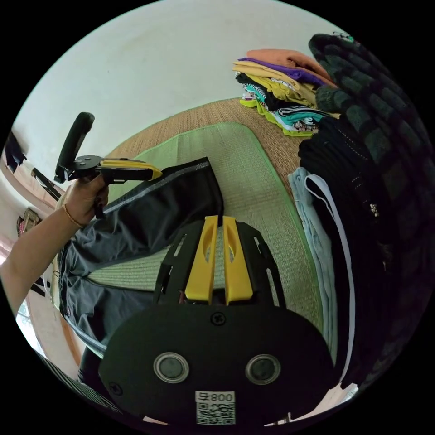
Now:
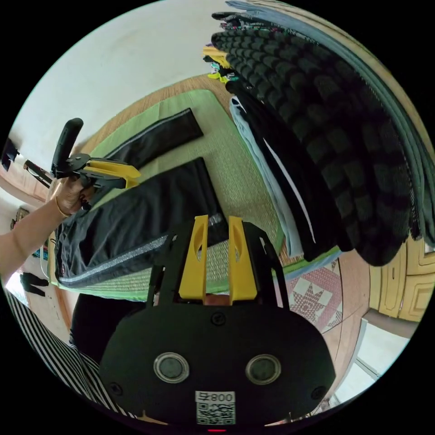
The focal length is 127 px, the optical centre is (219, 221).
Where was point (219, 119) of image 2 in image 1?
[277, 192]
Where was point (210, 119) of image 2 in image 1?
[262, 189]
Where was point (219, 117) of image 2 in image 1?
[275, 187]
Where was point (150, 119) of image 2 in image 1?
[166, 163]
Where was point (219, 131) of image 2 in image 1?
[281, 223]
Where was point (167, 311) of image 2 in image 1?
on the gripper
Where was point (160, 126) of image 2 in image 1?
[181, 185]
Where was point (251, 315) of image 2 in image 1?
on the gripper
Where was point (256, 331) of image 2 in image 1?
on the gripper
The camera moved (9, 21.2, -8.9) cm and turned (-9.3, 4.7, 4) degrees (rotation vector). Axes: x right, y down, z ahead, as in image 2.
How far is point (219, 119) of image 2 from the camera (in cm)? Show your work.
Match in image 1: (277, 192)
Lens distortion: too large to triangulate
Depth ≈ 31.9 cm
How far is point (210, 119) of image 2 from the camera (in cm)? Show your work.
Match in image 1: (262, 189)
Lens distortion: too large to triangulate
Depth ≈ 32.6 cm
